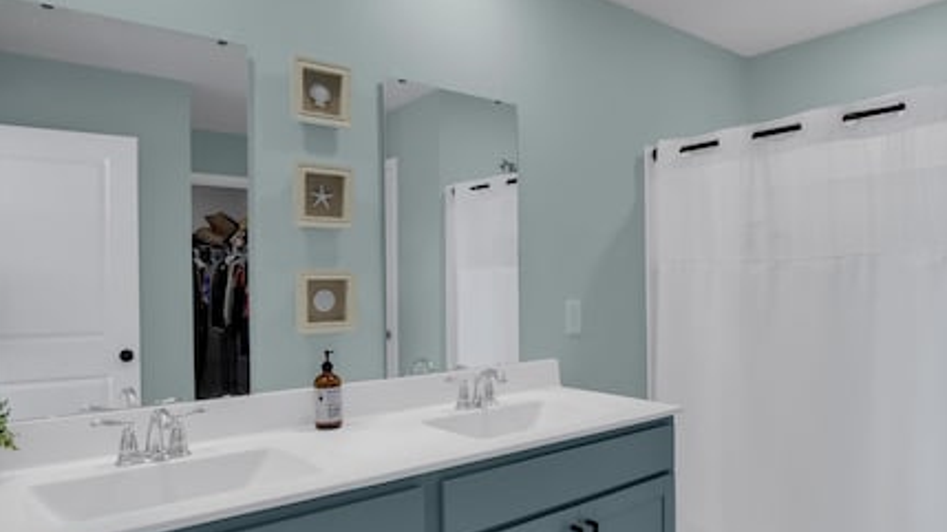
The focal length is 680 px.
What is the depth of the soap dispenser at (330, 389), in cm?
186.4
